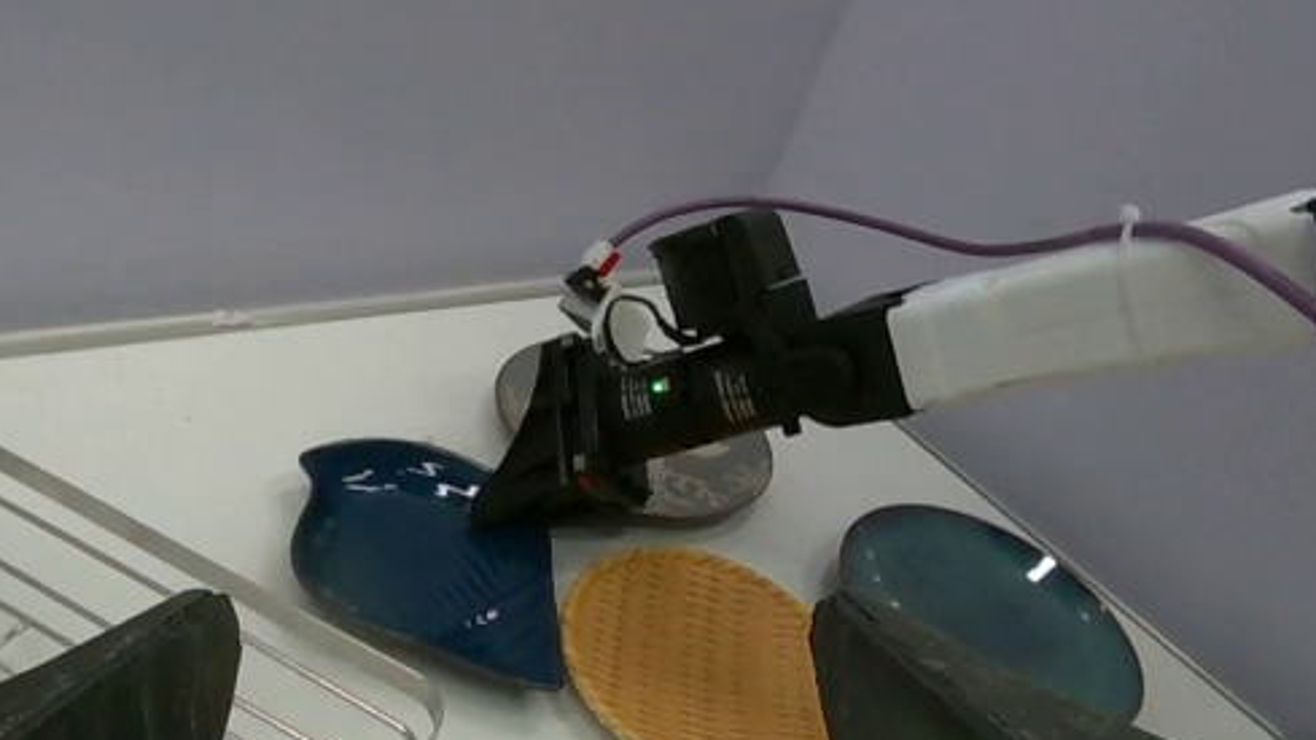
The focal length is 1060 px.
Question: Which side of the navy plate seen at (386, 552) do I nudge, right or left, so it ends up farther from the middle of the image?
Answer: right

Question: Would the navy plate seen at (386, 552) be on the right or left hand side of a person facing the camera head-on?
Answer: right

